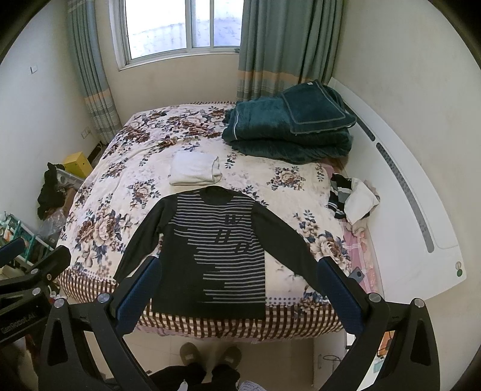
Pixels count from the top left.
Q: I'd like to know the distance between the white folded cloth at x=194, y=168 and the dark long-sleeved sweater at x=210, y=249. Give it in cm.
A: ~45.7 cm
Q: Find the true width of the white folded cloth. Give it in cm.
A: ~27.9 cm
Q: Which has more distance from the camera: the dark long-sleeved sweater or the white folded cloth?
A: the white folded cloth
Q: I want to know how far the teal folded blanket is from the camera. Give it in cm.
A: ~94.1 cm
